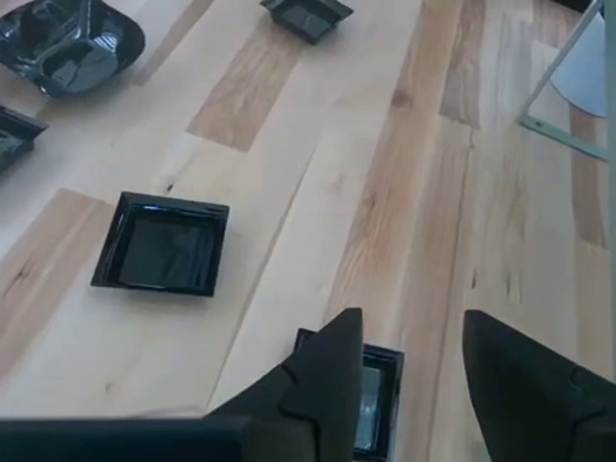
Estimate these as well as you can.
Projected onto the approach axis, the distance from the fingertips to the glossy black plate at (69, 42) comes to 9.5 in.
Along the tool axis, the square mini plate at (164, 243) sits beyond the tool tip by 6.0 in.
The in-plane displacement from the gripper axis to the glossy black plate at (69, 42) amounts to 8.6 in to the left and 3.3 in up.
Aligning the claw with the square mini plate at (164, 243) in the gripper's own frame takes 5.2 in to the left and 1.3 in down.
